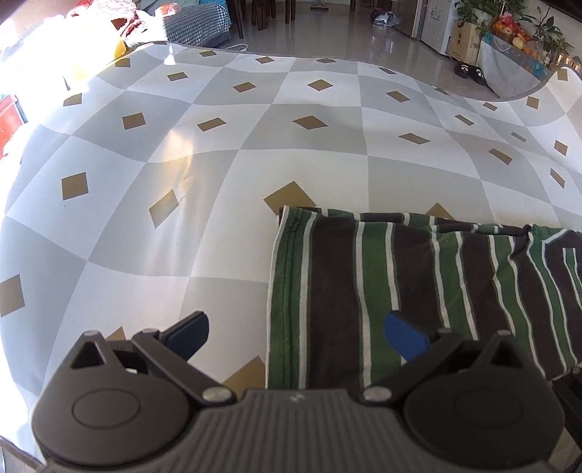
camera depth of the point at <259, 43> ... 1583 millimeters
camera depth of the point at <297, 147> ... 342 millimeters
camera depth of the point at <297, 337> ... 202 millimeters
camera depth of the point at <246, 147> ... 351 millimeters
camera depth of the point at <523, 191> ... 313 millimeters
